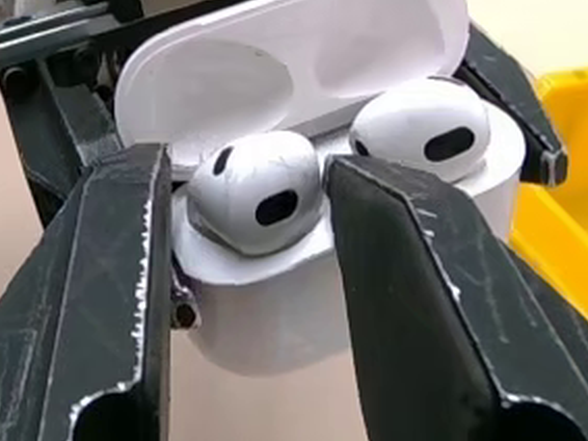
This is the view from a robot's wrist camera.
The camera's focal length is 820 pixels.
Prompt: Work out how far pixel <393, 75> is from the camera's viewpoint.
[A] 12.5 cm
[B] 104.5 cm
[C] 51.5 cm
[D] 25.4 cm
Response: A

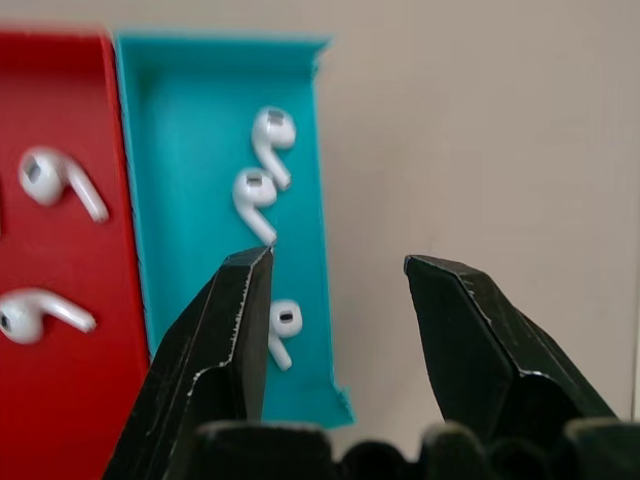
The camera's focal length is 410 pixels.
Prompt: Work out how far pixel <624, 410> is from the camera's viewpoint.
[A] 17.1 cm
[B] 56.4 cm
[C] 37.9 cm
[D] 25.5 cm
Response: D

